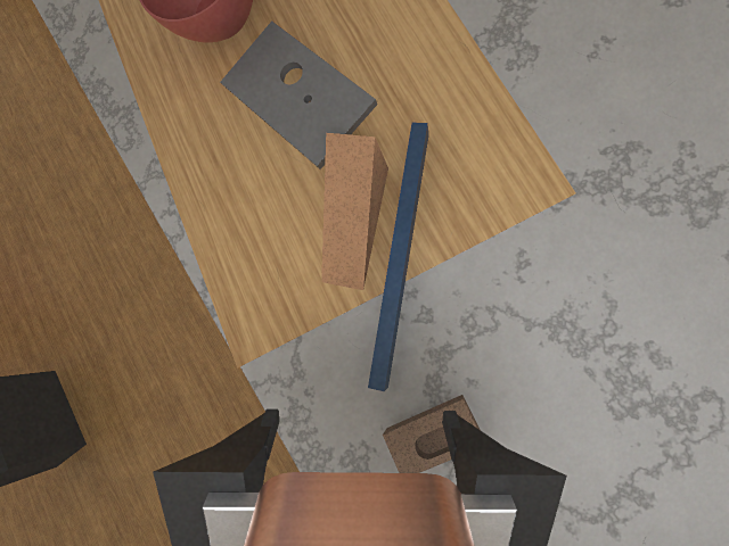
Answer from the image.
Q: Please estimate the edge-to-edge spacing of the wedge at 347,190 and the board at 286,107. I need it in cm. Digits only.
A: 2.1
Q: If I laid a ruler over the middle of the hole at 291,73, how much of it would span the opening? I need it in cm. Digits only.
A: 2.9
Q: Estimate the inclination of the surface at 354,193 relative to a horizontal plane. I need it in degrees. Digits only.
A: 28
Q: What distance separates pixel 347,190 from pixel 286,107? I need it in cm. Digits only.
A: 15.7
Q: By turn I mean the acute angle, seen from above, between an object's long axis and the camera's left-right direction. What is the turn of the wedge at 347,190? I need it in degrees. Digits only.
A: 78
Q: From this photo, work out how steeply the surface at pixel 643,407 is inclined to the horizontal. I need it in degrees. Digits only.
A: 0
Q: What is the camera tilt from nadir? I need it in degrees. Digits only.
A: 16
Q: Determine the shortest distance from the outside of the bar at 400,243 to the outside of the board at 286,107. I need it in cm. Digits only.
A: 5.8
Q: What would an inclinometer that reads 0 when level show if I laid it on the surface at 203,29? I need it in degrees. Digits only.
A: 80
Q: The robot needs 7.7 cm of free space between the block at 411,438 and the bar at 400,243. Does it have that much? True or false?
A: false
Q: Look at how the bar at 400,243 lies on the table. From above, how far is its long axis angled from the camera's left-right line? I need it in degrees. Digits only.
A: 80
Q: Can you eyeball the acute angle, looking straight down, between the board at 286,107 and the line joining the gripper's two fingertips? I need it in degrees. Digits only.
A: 43
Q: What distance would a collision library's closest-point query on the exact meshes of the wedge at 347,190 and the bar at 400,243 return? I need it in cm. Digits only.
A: 2.2
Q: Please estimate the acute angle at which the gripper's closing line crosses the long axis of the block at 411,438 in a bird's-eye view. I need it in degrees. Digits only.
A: 26
